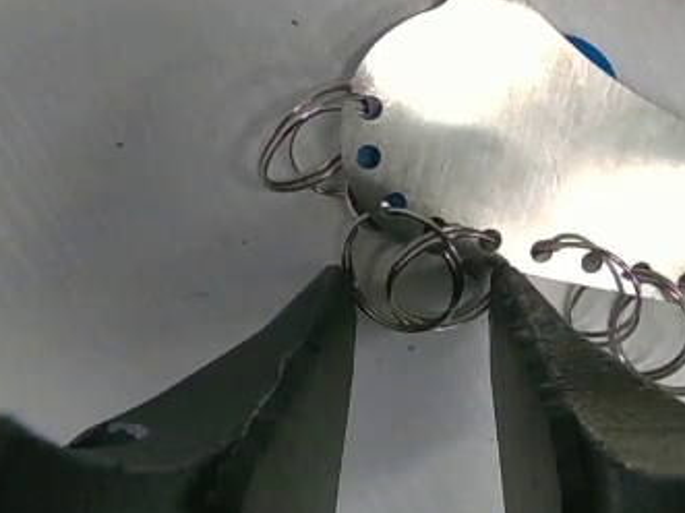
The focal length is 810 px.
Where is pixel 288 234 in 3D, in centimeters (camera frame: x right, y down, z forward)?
(-1.0, -0.4, 15.2)

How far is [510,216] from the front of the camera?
151 mm

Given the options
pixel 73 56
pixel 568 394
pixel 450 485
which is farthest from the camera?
pixel 450 485

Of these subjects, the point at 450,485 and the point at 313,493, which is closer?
the point at 313,493

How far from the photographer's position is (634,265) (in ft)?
0.507

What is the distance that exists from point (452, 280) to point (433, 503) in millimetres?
48

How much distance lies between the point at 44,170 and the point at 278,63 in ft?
0.148

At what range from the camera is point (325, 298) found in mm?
124

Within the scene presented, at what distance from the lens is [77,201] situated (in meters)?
0.149

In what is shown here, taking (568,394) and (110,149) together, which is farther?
(110,149)

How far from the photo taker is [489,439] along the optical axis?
0.537 feet

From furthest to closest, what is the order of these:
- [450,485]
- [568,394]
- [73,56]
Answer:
[450,485]
[73,56]
[568,394]

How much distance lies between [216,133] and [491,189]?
5.1 cm

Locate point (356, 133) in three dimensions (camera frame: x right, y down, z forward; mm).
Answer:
(3, -22, 145)

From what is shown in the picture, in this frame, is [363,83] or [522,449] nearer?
[522,449]

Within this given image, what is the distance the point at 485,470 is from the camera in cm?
16.6

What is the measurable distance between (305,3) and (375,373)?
71mm

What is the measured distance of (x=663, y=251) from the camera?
15.4 cm

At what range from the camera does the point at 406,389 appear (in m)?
0.160

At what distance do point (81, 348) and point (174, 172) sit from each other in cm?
3.7

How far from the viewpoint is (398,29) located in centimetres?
14.0

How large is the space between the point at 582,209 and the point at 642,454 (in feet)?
0.302

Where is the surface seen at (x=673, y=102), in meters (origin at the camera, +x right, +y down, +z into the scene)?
(0.063, -0.029, 0.147)
